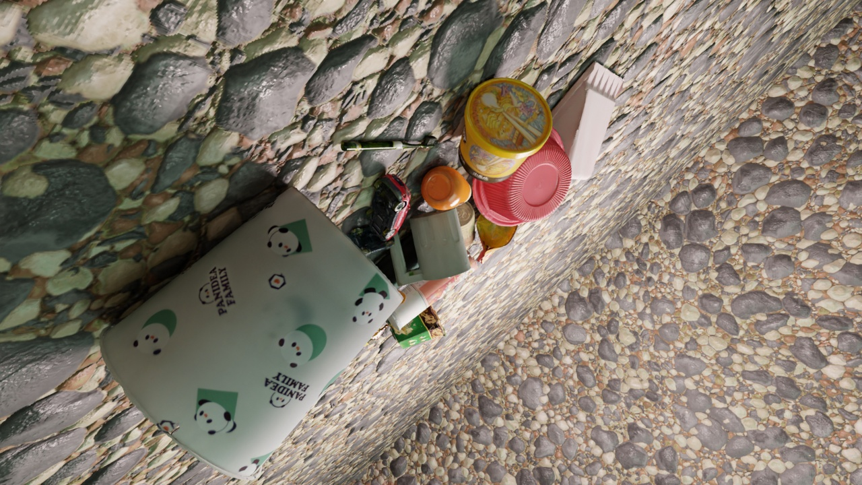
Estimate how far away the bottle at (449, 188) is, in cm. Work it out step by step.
Opposite edges: (420, 189), (471, 189)
Physical span ≈ 8.1 cm
Span in pixels = 471 − 420 = 51 px
Focal length ≈ 620 px
Distance = focal length × physical span ÷ span in pixels = 620 × 8.1 ÷ 51 = 98.5 cm
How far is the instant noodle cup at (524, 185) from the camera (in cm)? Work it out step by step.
Opposite edges: (480, 212), (569, 157)
Physical span ≈ 17.5 cm
Span in pixels = √((569 − 480)² + (212 − 157)²) = 105 px
Distance = focal length × physical span ÷ span in pixels = 620 × 17.5 ÷ 105 = 103.3 cm
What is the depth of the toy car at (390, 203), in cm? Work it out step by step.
Opposite edges: (396, 175), (382, 241)
Physical span ≈ 9.6 cm
Span in pixels = √((396 − 382)² + (241 − 175)²) = 67 px
Distance = focal length × physical span ÷ span in pixels = 620 × 9.6 ÷ 67 = 88.8 cm
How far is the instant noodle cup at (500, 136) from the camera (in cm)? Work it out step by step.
Opposite edges: (501, 78), (501, 181)
Physical span ≈ 14.5 cm
Span in pixels = 181 − 78 = 103 px
Distance = focal length × physical span ÷ span in pixels = 620 × 14.5 ÷ 103 = 87.3 cm
